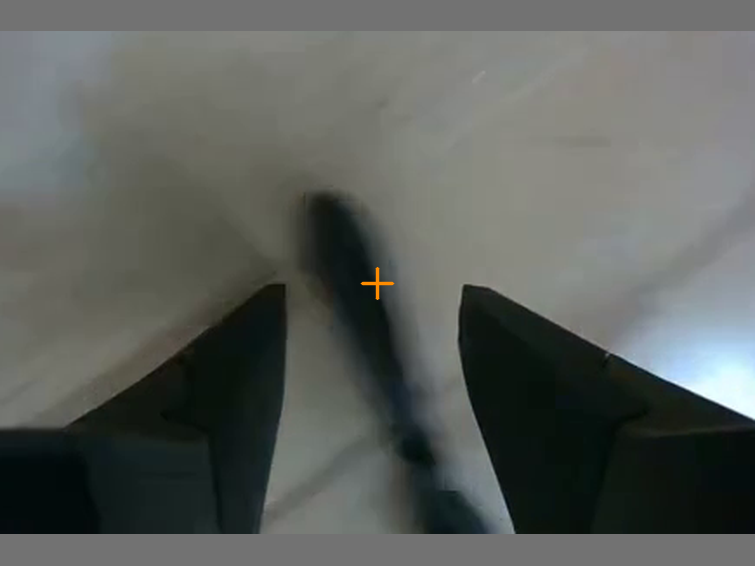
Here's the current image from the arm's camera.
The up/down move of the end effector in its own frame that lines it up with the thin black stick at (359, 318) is 0.3 cm down.
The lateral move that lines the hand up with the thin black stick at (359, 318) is 0.5 cm left.
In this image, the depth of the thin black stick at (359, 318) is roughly 11.4 cm.
